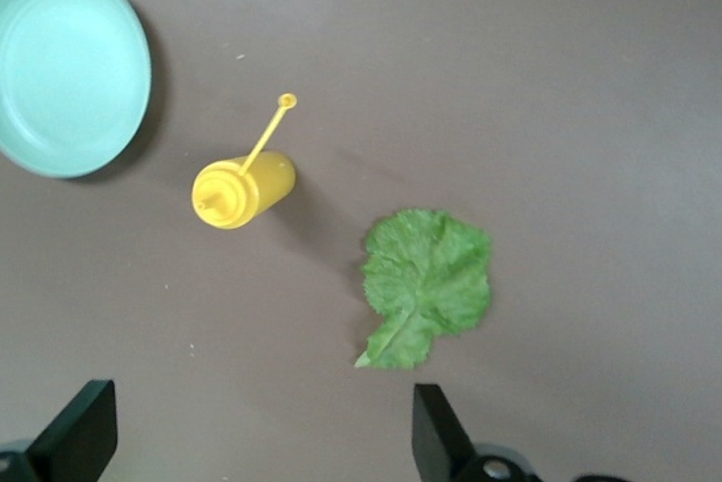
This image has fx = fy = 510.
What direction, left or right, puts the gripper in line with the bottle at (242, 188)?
left

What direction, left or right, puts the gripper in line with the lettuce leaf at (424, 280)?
right

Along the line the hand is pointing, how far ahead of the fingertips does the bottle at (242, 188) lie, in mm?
177 mm

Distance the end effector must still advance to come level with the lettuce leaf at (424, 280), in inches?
11.5 in

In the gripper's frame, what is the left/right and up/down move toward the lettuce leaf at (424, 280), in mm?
123 mm to the right, 38 mm down

